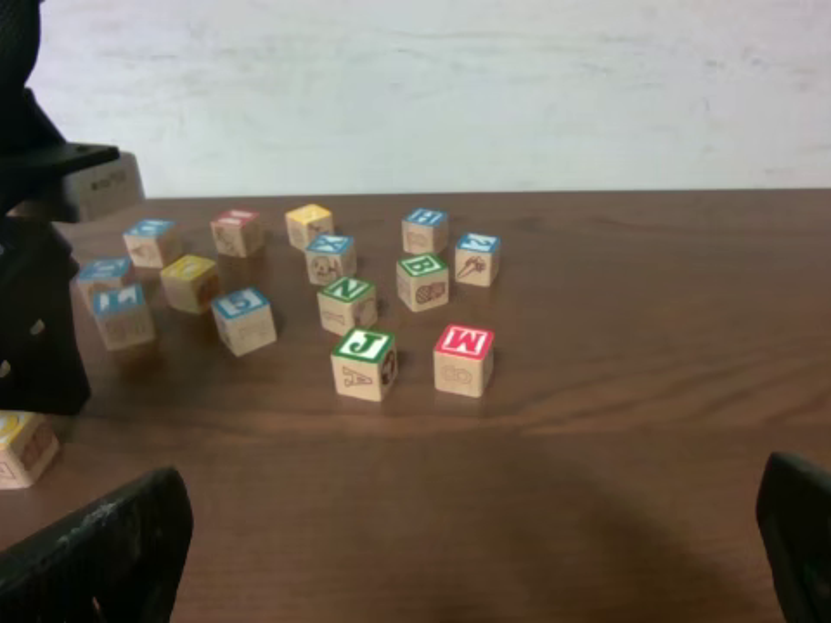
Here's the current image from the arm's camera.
Is the B-sided cube seen at [366, 355] on the gripper's right or left side? left
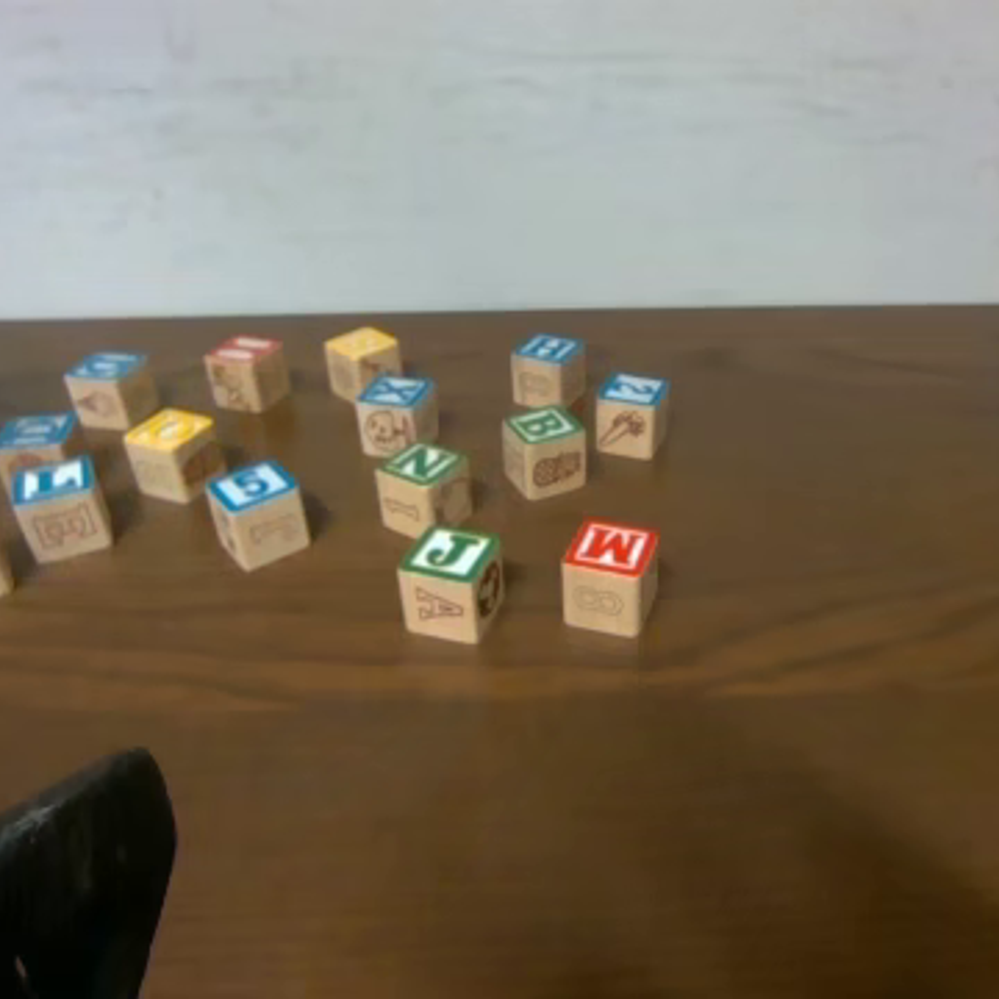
Is the B-sided cube seen at [453, 570] on the gripper's right or left side? left
